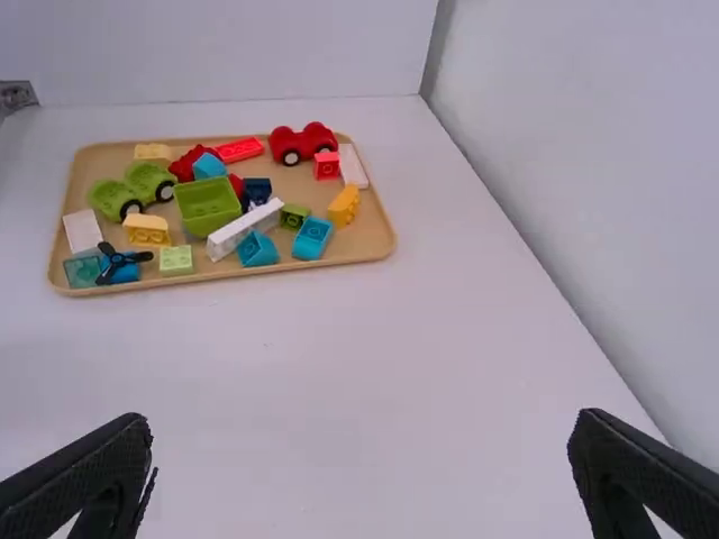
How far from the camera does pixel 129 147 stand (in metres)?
0.608

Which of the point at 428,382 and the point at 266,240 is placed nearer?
the point at 428,382

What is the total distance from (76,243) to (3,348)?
125 mm

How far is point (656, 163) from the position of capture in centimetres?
42.1

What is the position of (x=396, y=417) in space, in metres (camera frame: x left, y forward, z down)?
(-0.032, 0.399, 0.129)

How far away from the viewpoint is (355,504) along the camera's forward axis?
34.6 cm

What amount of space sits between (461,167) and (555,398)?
382 millimetres

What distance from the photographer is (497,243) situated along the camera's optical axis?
57.4cm

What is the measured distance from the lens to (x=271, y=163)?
2.045ft

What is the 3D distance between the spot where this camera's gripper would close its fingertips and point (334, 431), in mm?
307

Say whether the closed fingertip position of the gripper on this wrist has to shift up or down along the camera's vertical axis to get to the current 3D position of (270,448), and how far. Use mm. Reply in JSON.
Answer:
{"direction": "down", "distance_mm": 111}

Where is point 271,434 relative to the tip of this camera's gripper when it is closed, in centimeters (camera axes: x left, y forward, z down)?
(7.7, 28.1, 10.1)

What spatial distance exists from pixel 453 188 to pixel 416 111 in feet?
0.717

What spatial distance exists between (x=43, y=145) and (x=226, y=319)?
40.4 centimetres

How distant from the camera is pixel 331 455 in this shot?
36.9 centimetres

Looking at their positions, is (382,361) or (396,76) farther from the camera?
(396,76)

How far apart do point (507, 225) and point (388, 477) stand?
380 millimetres

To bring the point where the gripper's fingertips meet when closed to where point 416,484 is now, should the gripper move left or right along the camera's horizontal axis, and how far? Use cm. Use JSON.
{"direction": "right", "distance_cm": 4.5}

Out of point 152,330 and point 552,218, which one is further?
point 552,218

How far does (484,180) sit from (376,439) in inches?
18.42

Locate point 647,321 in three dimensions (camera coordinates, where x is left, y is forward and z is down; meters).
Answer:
(-0.294, 0.448, 0.048)

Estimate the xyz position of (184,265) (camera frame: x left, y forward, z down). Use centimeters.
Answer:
(18.4, 45.9, -1.0)

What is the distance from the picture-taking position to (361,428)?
388mm

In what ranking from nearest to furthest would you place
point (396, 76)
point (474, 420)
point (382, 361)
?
1. point (474, 420)
2. point (382, 361)
3. point (396, 76)

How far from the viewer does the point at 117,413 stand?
372 mm

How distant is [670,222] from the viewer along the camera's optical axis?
0.414 m

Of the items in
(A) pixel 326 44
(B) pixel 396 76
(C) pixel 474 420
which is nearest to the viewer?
(C) pixel 474 420
